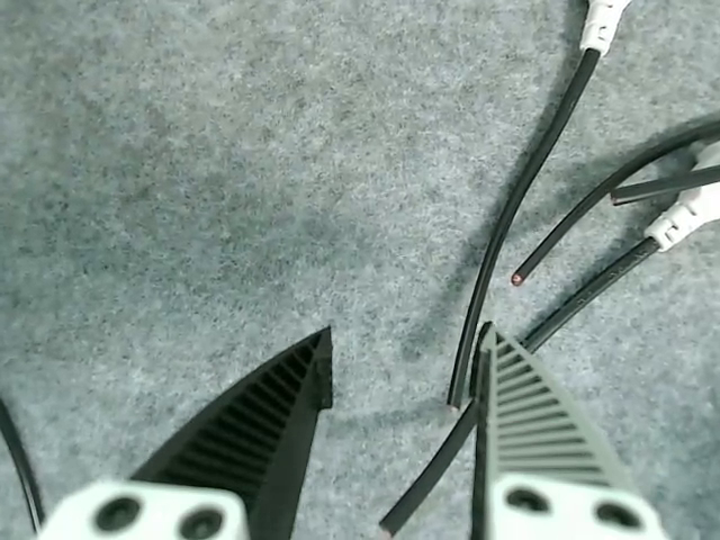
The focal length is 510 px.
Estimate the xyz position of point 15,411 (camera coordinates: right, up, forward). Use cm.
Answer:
(-10.7, -4.4, 15.8)

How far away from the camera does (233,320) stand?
0.162m

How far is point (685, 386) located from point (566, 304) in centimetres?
4.8

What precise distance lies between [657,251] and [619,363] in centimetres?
4.0

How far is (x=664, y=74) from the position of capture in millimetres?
174

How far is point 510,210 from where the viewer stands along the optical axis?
0.165m

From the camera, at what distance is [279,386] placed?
108 mm

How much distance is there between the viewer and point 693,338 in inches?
6.60

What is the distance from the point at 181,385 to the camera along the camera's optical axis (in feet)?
0.525

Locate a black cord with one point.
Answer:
(503, 226)

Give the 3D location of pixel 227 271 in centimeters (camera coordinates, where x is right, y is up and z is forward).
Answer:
(-4.2, 0.0, 16.3)

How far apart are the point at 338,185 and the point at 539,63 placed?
0.080 m

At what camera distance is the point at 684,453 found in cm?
16.4

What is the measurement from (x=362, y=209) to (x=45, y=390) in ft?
0.375

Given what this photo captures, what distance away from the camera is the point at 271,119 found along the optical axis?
167 millimetres
